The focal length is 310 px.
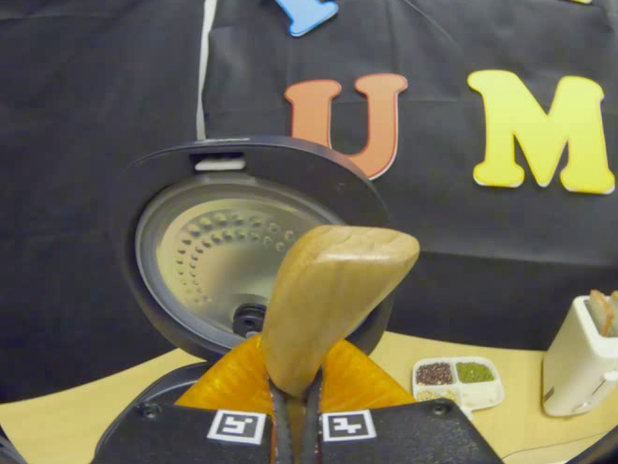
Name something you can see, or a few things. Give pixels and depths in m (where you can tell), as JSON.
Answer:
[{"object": "white toaster", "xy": [588, 361]}, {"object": "wooden spoon", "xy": [331, 293], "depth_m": 0.088}]

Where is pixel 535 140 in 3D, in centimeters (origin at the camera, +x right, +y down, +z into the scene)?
(50.9, -21.5, 50.3)

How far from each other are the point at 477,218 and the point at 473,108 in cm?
28.3

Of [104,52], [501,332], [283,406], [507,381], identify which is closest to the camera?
[283,406]

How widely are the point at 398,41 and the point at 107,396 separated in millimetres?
1056

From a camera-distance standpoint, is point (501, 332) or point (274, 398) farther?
point (501, 332)

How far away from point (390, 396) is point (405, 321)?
65.8cm

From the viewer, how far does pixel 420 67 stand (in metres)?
0.59

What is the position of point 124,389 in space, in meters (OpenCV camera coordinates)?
(-0.310, 0.320, 0.384)

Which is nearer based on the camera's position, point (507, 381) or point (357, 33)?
point (507, 381)

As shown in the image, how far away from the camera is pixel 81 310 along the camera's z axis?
696 mm

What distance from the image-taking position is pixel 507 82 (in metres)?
0.51

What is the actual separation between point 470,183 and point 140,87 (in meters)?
1.03

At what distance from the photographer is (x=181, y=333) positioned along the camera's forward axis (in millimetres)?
247

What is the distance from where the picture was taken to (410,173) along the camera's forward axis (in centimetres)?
64.6

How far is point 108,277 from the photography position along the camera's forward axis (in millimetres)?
767

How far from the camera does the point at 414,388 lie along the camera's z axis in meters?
0.42

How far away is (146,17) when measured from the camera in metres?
0.73
